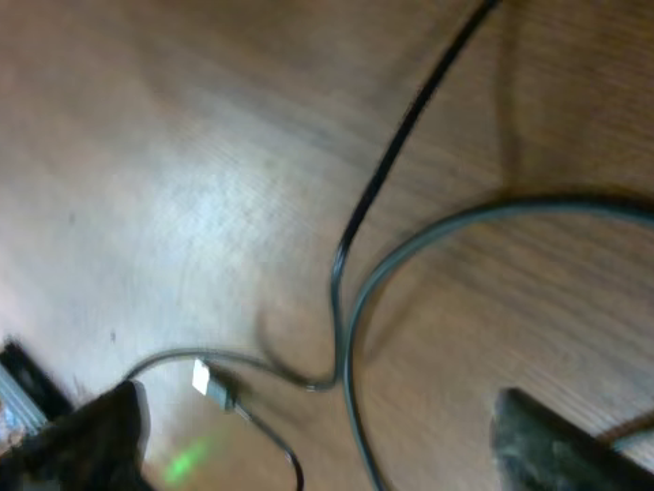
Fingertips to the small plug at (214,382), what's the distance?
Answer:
15.9 centimeters
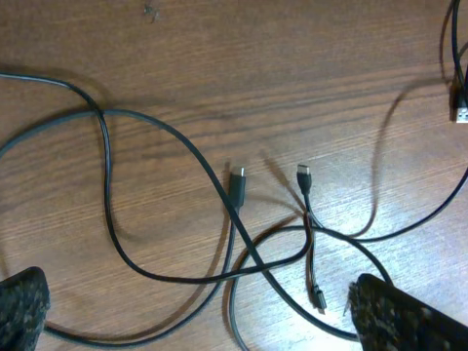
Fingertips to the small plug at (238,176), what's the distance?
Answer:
14.9 centimeters
